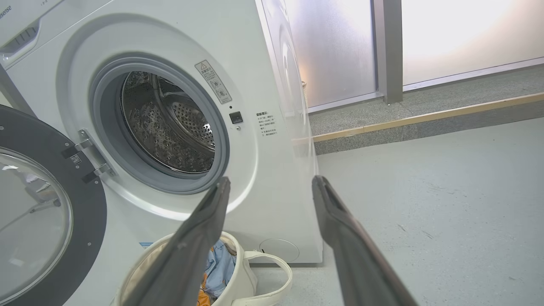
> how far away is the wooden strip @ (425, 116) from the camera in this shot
Approx. 37.2 inches
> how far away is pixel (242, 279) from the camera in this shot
Approx. 17.2 inches
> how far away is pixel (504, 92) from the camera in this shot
Approx. 35.8 inches
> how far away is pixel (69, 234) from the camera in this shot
Approx. 17.3 inches
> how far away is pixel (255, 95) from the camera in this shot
Approx. 14.2 inches
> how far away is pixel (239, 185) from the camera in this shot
Approx. 19.5 inches
